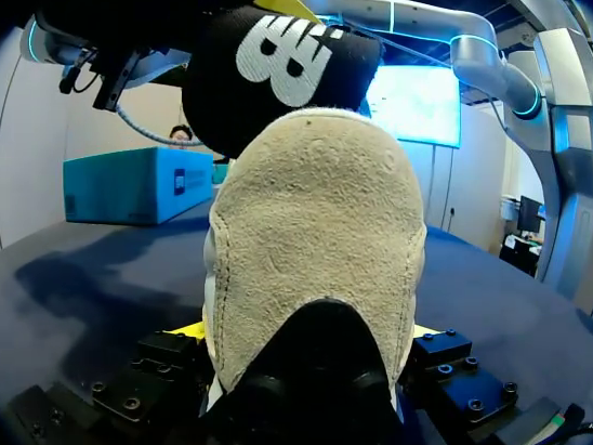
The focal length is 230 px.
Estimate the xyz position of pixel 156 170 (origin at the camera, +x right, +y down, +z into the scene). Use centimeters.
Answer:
(-24.3, -9.2, 33.7)

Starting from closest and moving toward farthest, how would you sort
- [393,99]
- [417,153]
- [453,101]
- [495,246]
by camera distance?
[453,101] < [393,99] < [417,153] < [495,246]

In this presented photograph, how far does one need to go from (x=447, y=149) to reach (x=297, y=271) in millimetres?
2635

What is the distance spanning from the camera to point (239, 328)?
6.4 cm

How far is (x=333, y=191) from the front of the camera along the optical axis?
68mm

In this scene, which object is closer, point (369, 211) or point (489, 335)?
point (369, 211)

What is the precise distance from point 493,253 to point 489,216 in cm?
51.7

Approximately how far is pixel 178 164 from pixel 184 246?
228 mm

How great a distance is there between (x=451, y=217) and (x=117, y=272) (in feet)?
8.323

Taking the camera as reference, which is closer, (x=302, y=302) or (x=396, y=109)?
(x=302, y=302)

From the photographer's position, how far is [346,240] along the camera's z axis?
0.067 m

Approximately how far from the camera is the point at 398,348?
0.209 feet

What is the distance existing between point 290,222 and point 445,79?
1.918 metres

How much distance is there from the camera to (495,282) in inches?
8.72

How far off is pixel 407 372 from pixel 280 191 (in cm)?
8.7

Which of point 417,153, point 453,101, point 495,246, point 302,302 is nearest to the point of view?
point 302,302

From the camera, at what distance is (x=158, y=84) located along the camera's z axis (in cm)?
198.1

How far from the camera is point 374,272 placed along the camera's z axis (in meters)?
0.066

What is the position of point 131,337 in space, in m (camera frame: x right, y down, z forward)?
(-0.114, 0.076, 0.111)

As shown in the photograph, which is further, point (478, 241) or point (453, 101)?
point (478, 241)

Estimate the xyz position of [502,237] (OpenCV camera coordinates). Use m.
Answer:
(2.621, 0.157, 2.031)

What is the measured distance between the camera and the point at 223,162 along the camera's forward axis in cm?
182.7

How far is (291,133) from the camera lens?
6.7 cm
